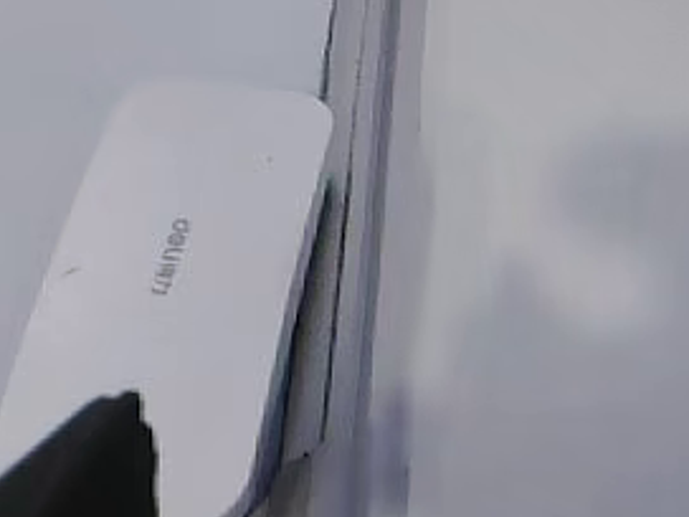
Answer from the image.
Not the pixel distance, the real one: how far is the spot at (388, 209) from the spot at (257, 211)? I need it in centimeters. ~6.1 cm
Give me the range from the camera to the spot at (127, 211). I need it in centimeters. ~32.9 cm
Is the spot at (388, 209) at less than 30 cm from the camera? no
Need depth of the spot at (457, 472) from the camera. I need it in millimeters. ~329 mm
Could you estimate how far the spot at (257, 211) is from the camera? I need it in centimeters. ~32.7 cm
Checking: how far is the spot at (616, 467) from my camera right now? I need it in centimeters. ~32.7 cm
